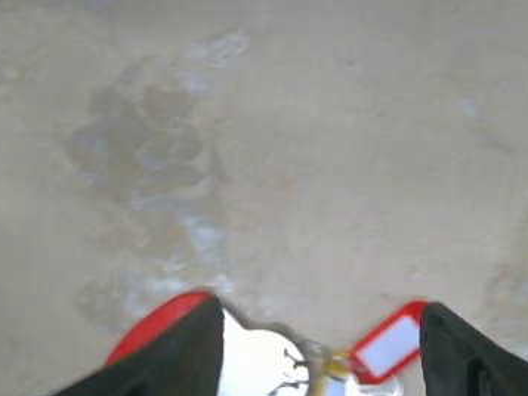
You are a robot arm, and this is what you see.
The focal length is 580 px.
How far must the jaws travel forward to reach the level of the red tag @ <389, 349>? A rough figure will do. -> The red tag @ <389, 349> is 5 cm ahead.
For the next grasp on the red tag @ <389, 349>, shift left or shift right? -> Right.
